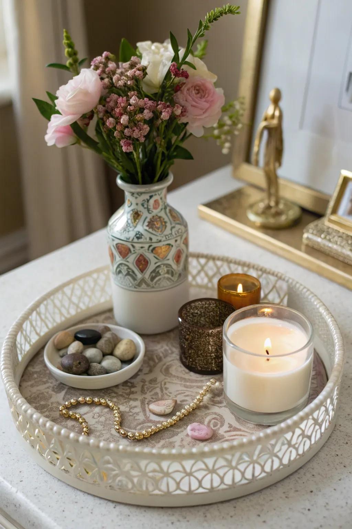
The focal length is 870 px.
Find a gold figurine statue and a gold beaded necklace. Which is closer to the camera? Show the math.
Gold figurine statue: pixel (272, 161), depth ≈ 110.3 cm
Gold beaded necklace: pixel (118, 414), depth ≈ 82.5 cm
Comparison: 82.5 < 110.3
Closer to the camera: gold beaded necklace
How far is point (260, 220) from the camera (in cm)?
112.6
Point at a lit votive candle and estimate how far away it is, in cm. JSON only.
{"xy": [267, 362], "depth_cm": 79.5}
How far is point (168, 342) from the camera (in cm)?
93.7
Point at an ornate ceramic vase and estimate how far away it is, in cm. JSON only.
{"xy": [147, 258], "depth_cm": 89.3}
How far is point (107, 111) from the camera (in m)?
0.846
